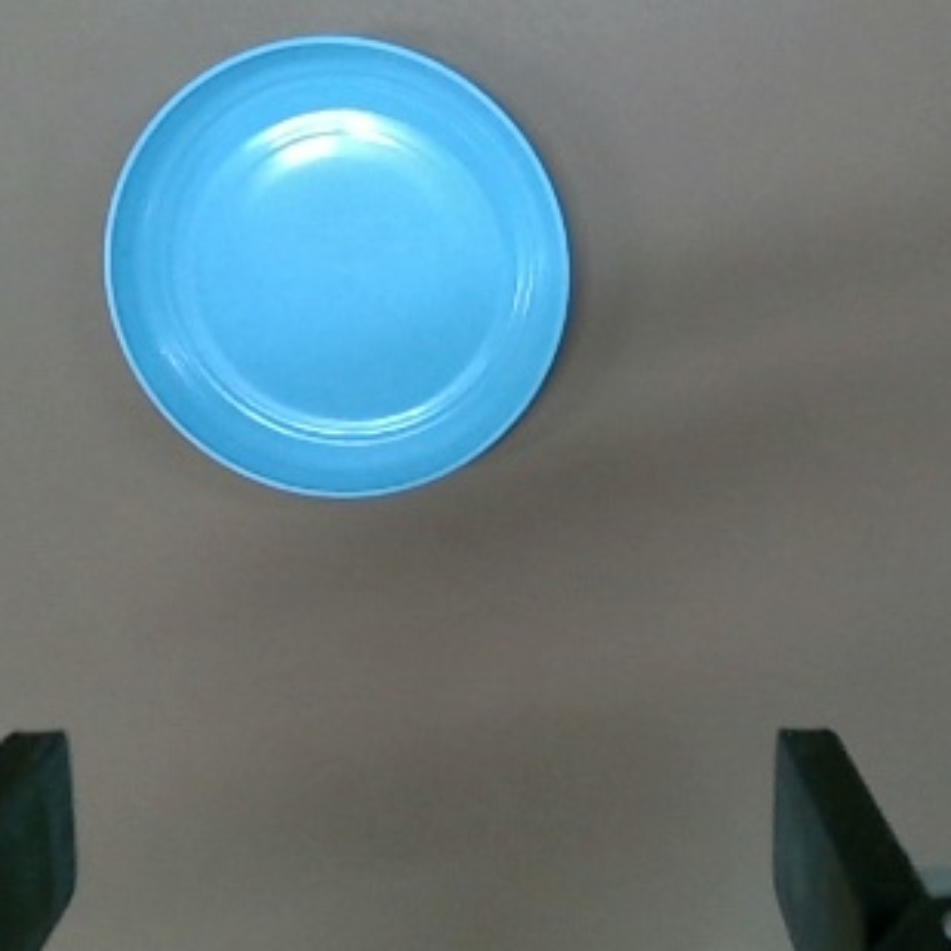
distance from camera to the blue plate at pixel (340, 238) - 20.5 in
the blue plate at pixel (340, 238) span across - 7.8 in
